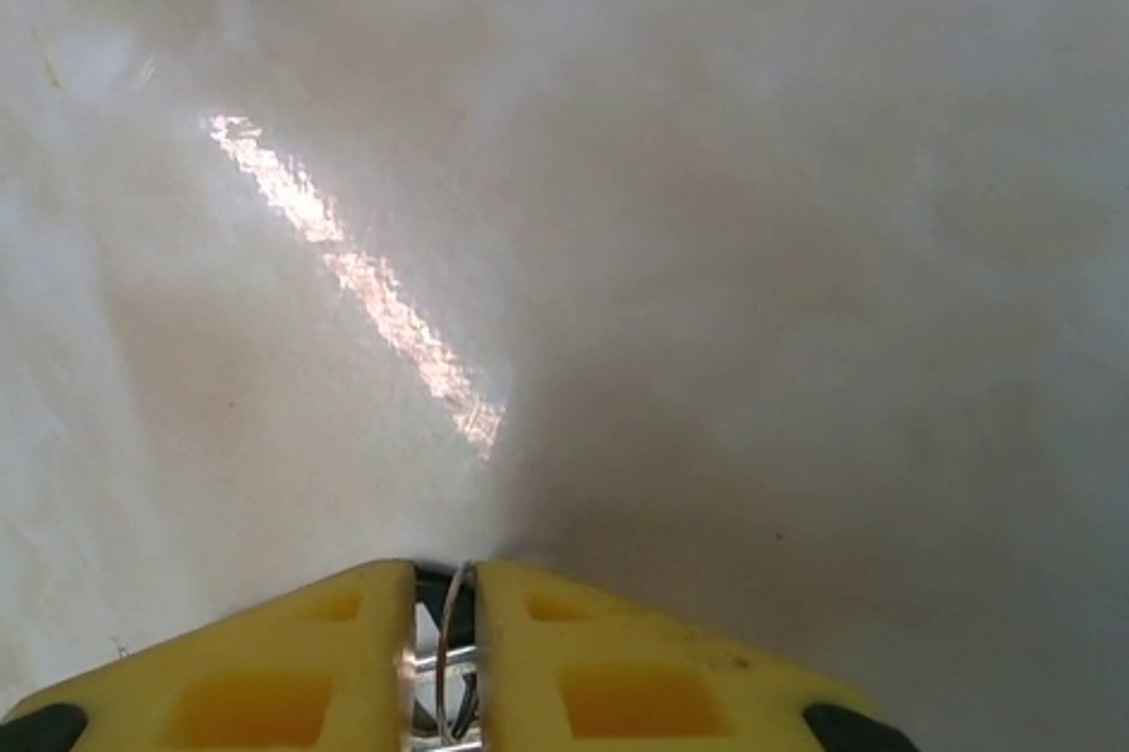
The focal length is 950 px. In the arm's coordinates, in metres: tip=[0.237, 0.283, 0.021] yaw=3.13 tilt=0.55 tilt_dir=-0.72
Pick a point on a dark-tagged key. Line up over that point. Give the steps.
Dark-tagged key: pixel (442, 714)
Spot straight below the gripper: (492, 559)
Gap right in the picture ≈ -0.005 m
Gap up in the picture ≈ -0.017 m
Picture right, in the arm's axes = (cos(yaw), sin(yaw)) = (cos(3.13), sin(3.13)) = (-1.000, 0.012)
Picture up, in the arm's axes = (-sin(yaw), cos(yaw)) = (-0.012, -1.000)
Move = gap right · picture right + gap up · picture up = -0.005 · (-1.000, 0.012) + (-0.017) · (-0.012, -1.000) = (0.005, 0.017) m
New position = tip + move = (0.237, 0.283) + (0.005, 0.017) = (0.242, 0.300) m
Length of the move = √(0.005² + 0.017²) = 0.018 m
Lined up before the move (within 0.02 m)? 0.018 < 0.02, so yes
